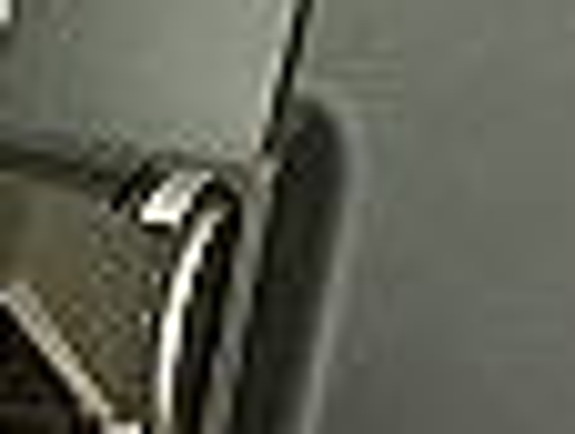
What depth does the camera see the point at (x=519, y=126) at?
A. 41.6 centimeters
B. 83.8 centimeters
A.

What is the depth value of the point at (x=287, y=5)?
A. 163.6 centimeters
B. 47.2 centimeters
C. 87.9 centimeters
B.

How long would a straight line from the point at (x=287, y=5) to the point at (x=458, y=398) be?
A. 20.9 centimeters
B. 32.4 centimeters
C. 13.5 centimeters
A.

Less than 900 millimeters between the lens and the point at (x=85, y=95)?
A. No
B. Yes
B.

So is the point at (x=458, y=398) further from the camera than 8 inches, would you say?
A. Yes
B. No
A.

